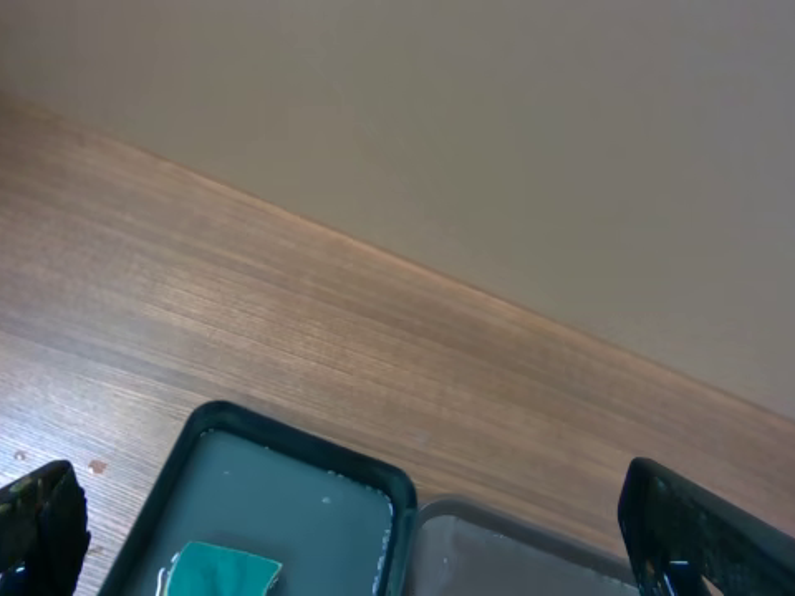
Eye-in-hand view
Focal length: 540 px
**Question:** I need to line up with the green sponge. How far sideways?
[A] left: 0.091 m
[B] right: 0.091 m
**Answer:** [A]

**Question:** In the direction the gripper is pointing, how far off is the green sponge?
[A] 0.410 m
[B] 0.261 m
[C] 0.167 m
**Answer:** [C]

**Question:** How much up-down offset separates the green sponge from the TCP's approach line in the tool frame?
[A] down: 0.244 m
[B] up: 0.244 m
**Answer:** [A]

